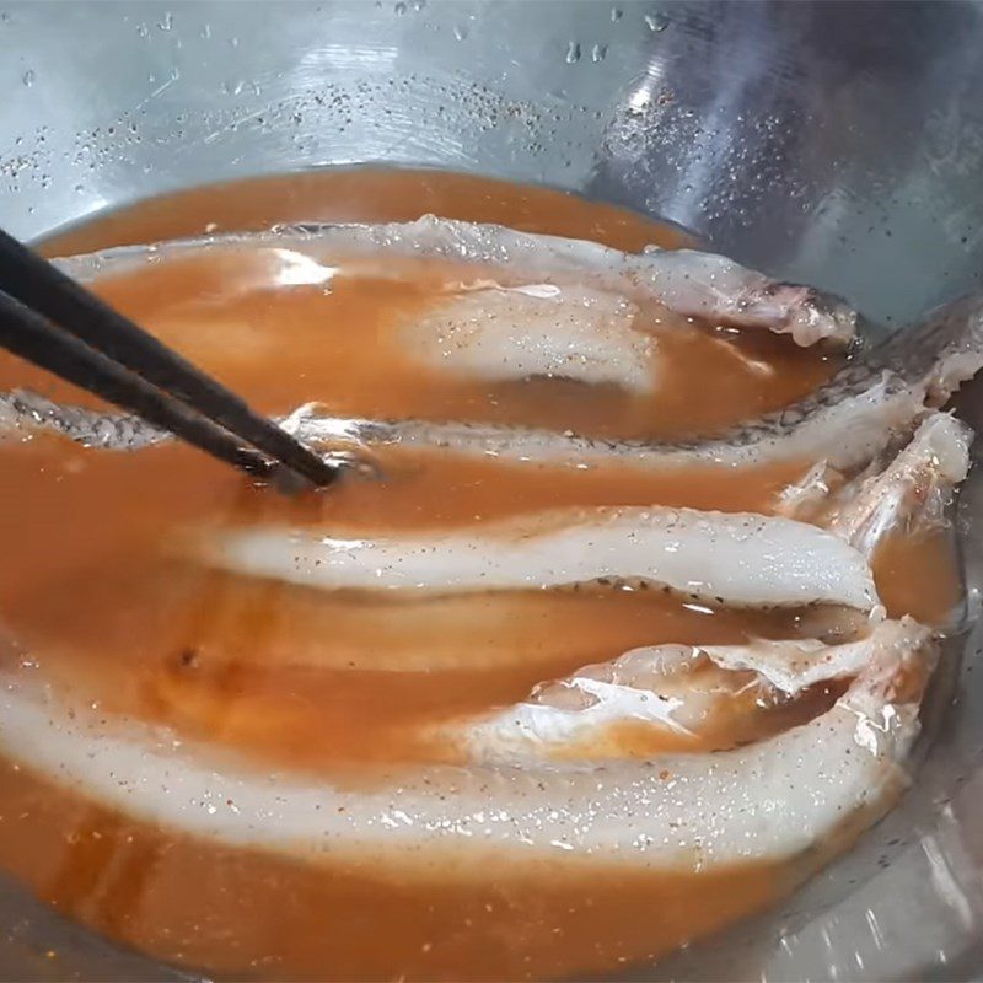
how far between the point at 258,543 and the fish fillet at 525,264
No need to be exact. The distance is about 12 cm.
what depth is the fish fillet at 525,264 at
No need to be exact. Roughly 50 cm from the viewpoint.
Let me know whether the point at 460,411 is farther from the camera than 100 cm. No.
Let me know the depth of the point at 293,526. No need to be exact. I'd estimate 45 cm.
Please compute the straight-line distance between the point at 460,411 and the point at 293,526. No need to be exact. It comes to 6 cm.
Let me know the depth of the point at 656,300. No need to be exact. The point at 656,300 sits about 50 cm away.
